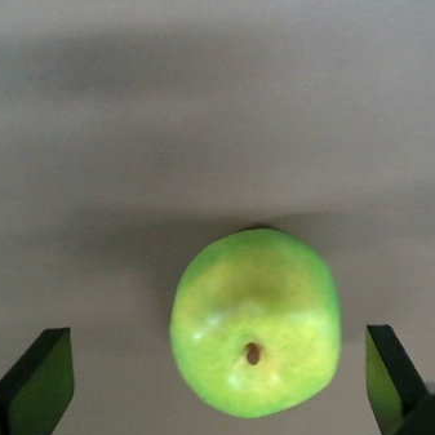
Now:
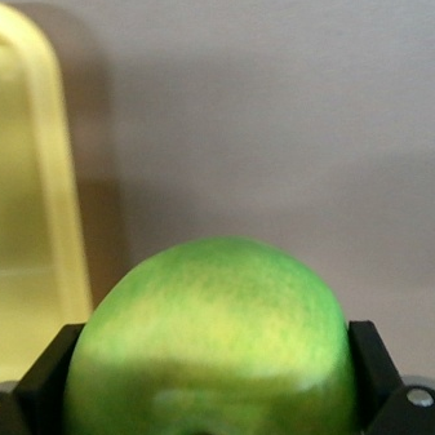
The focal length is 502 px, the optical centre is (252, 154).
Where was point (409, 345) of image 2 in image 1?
[165, 400]
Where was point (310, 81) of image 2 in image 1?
[13, 126]
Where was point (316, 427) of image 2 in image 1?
moved
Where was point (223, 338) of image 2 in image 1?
moved
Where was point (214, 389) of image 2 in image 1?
moved
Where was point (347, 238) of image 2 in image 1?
[80, 289]
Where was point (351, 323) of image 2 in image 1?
on the gripper
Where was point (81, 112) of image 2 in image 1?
out of view
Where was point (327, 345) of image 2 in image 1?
moved
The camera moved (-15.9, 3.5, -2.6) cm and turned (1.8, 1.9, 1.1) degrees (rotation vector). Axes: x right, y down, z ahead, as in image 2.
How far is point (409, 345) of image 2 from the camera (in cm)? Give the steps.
In image 1: (165, 400)
Lens distortion: small
With the camera's turn undone = (165, 400) rotated by (-1.8, -1.9, -1.1) degrees = (151, 423)
Parallax in x = 151 - 409 = -258 px
Pixels from centre = 151 - 252 = -101 px
Depth = (focal length × move right - pixels from centre × move ahead) / parallax = (502 × (-15.9) - (-101) × (-2.6)) / (-258) = (-7981.8 - 262.6) / (-258) = -8244.4 / (-258) = 32.0 cm
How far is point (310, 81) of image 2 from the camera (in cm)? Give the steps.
In image 1: (13, 126)
Lens distortion: small
With the camera's turn undone = (13, 126) rotated by (-1.8, -1.9, -1.1) degrees = (-8, 146)
Parallax in x = -8 - 310 = -318 px
Pixels from centre = -8 - 252 = -260 px
Depth = (focal length × move right - pixels from centre × move ahead) / parallax = (502 × (-15.9) - (-260) × (-2.6)) / (-318) = (-7981.8 - 676) / (-318) = -8657.8 / (-318) = 27.2 cm
